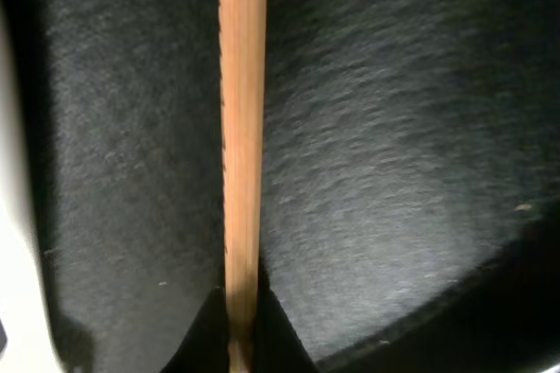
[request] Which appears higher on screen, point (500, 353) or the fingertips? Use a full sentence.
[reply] The fingertips are higher in the shot.
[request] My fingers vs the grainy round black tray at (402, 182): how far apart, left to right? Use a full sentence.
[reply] In the left-right direction, the grainy round black tray at (402, 182) is displaced from the claw by 1.4 inches right.
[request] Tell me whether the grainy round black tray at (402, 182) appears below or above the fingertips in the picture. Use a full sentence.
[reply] In the picture, the grainy round black tray at (402, 182) is above the fingertips.
